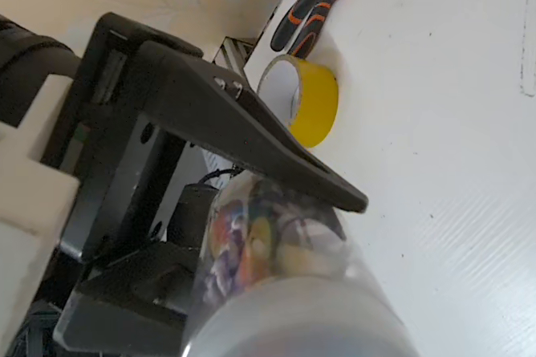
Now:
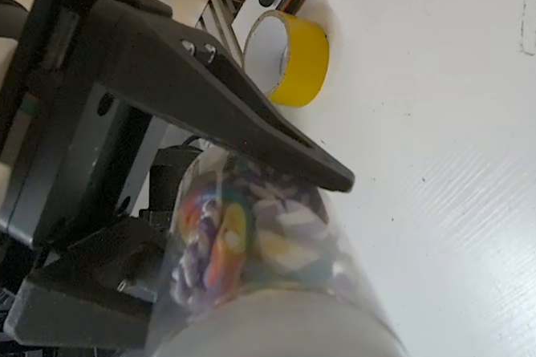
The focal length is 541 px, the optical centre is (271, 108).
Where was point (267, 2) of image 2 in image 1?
[278, 46]
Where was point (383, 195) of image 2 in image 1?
[393, 231]
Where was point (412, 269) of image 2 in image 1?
[423, 303]
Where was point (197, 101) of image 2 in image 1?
[228, 130]
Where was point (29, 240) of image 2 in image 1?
[78, 254]
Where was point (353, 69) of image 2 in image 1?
[362, 110]
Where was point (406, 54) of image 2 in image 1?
[412, 96]
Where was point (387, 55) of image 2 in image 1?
[395, 97]
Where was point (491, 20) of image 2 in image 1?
[492, 64]
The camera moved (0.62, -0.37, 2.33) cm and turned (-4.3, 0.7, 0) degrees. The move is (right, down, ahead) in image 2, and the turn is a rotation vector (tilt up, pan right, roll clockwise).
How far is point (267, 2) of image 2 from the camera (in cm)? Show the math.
Match in image 1: (278, 46)
Lens distortion: small, but non-square pixels can throw off triangulation
Estimated depth ≈ 61.8 cm
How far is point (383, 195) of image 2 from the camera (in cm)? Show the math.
Match in image 1: (393, 231)
Lens distortion: small, but non-square pixels can throw off triangulation
Estimated depth ≈ 45.8 cm
